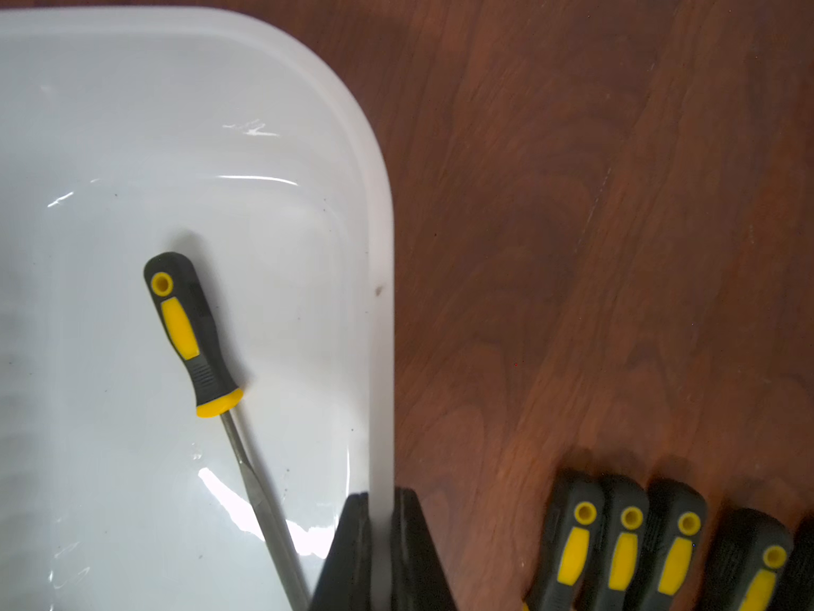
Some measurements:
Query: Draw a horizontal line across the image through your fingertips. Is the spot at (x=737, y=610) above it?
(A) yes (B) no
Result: B
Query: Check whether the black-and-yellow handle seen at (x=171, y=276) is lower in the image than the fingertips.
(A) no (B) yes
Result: A
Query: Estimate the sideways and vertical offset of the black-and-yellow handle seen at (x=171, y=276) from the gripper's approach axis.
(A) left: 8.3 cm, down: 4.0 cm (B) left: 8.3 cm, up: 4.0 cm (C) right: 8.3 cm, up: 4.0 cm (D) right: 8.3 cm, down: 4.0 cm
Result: B
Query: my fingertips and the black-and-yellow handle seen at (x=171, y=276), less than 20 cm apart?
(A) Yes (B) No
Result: A
